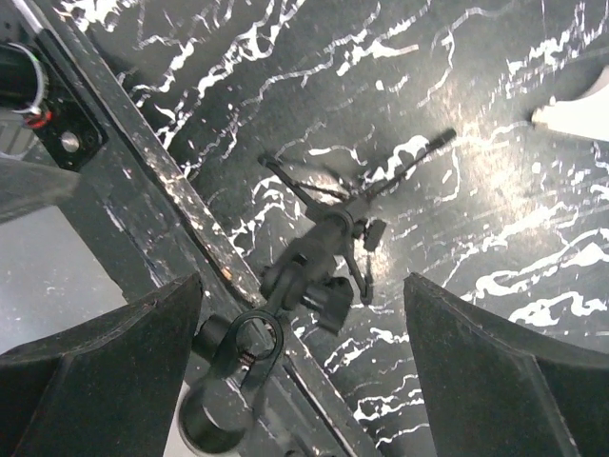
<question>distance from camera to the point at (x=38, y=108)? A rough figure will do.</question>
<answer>38cm.</answer>
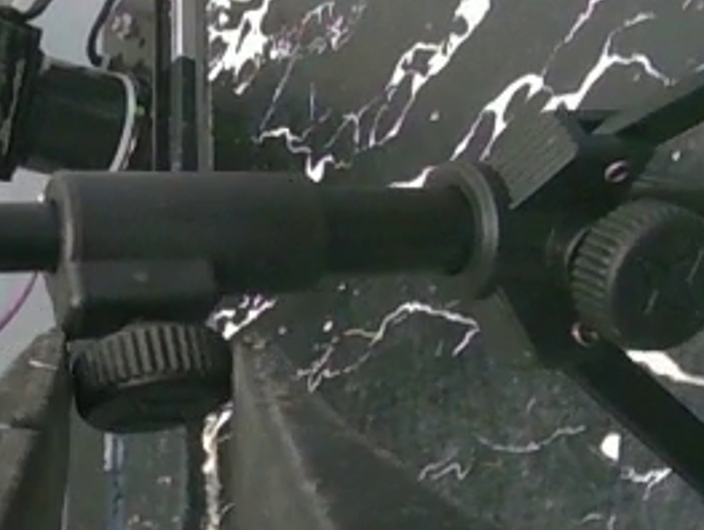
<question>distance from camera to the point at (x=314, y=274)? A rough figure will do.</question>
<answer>17cm.</answer>
